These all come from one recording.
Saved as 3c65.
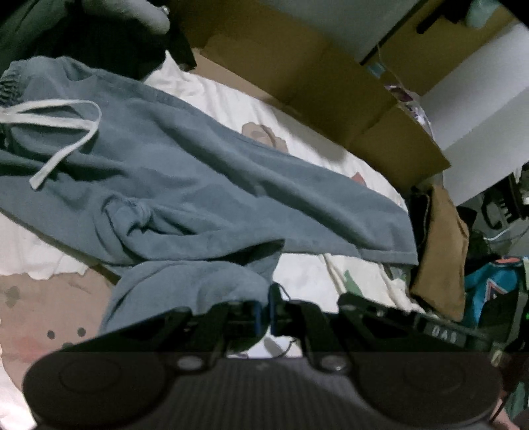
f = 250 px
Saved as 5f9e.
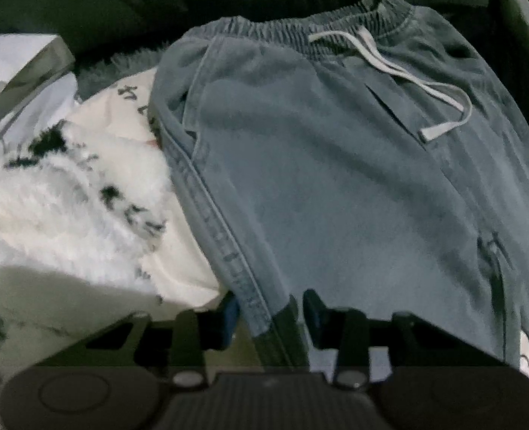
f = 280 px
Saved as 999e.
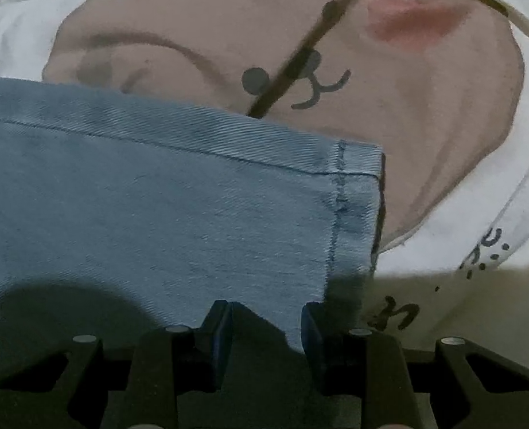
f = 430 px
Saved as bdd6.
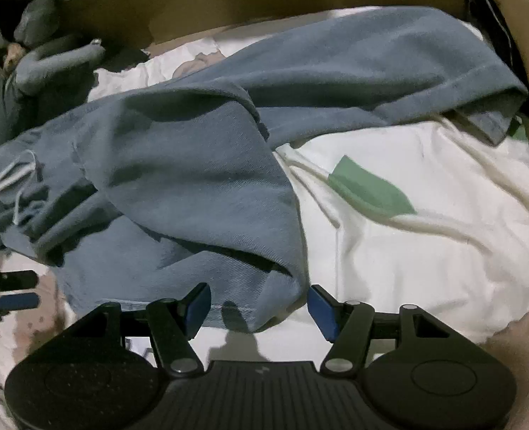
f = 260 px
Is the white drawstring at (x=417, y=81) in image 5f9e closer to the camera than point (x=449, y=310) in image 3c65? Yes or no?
yes
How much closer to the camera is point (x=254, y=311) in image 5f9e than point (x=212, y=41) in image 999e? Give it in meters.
0.035
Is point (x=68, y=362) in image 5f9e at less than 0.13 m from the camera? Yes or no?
yes
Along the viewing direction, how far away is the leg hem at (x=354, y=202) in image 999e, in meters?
0.161
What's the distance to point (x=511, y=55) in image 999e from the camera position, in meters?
0.152
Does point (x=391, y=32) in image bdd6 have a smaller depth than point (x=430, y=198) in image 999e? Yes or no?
no
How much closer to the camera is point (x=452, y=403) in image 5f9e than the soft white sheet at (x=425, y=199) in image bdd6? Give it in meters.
0.131
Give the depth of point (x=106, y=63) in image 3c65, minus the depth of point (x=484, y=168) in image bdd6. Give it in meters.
0.111
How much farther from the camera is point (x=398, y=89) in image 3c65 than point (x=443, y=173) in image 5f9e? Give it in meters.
0.268
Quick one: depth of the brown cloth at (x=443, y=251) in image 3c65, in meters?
0.499
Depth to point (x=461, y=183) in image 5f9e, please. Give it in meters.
0.231
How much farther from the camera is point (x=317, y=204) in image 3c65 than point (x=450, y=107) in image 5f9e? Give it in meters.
0.163
